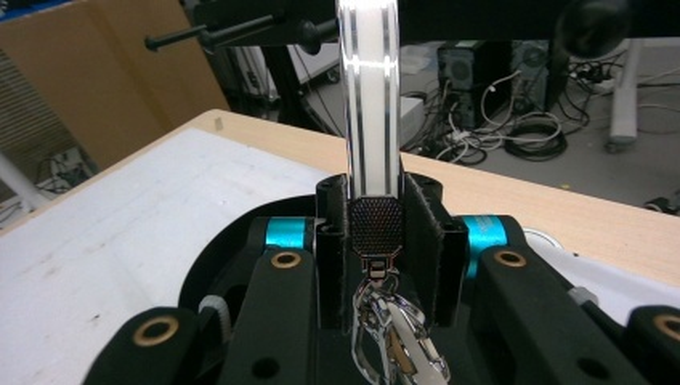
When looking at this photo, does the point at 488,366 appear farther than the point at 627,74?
No

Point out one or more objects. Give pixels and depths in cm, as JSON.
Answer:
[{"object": "white key strap", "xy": [368, 97], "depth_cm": 8.1}, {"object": "metal clasp", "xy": [393, 329], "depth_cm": 9.0}]

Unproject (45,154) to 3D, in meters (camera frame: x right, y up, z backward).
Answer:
(-1.776, 0.225, -2.091)

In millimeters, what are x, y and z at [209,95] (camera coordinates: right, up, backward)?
(-730, 541, -1948)

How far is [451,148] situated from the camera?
1.574m

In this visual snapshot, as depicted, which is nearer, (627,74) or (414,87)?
(627,74)

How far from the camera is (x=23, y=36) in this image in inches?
55.13

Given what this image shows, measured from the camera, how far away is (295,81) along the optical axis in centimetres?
143.7

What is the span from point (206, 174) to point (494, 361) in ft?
1.472

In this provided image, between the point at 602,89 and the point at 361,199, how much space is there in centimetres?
199.1

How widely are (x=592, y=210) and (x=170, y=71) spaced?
195.6 cm

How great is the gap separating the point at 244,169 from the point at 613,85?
1770mm

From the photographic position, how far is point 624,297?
0.205m

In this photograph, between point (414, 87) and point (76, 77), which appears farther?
point (414, 87)

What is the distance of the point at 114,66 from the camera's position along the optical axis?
1627 mm

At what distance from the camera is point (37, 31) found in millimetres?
1421

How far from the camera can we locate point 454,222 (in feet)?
0.240

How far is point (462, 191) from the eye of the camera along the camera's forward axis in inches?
13.04
